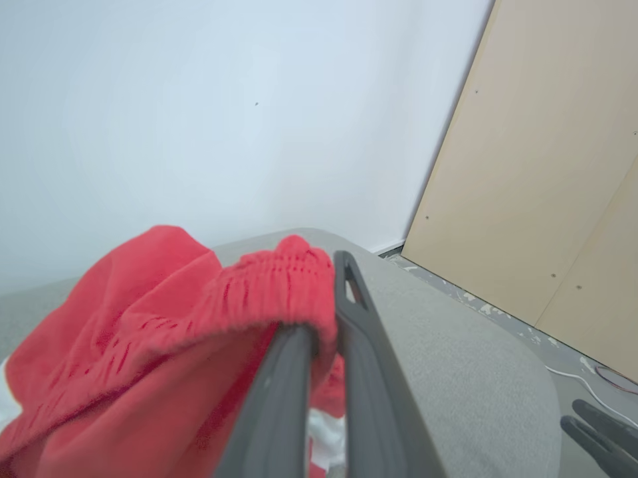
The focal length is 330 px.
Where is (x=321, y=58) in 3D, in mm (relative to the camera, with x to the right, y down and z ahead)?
(6, -375, 678)

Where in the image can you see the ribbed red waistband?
(271, 286)

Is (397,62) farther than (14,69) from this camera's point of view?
Yes

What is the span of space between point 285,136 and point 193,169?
213 mm

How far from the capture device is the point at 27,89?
37.6 centimetres

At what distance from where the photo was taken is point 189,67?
0.504m

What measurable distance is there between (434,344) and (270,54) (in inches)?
22.12

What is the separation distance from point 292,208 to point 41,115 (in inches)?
19.79

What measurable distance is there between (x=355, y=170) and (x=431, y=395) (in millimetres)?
695

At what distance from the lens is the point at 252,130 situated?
0.632 metres

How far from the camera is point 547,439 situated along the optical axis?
343 mm

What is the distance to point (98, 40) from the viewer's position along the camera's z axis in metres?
0.409

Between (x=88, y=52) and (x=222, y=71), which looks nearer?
(x=88, y=52)

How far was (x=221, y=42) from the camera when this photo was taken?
522 mm

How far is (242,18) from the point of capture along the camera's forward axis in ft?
1.730

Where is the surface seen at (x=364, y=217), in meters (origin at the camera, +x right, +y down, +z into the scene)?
(0.153, -0.071, 1.072)

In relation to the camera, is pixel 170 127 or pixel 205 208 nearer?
pixel 170 127

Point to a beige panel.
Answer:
(597, 166)

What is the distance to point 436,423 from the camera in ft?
1.003
